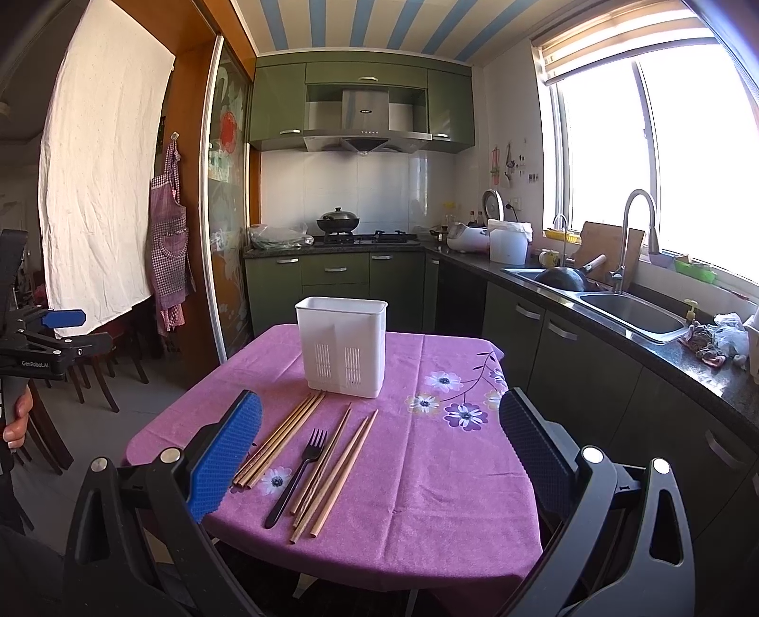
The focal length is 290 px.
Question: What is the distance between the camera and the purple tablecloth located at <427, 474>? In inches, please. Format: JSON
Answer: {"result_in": 12.8}

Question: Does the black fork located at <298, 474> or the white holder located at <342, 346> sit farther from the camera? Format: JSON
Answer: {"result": "white holder"}

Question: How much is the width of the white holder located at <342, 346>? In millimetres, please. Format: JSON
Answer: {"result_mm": 141}

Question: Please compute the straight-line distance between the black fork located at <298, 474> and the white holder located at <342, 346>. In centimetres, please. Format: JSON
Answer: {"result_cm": 21.1}

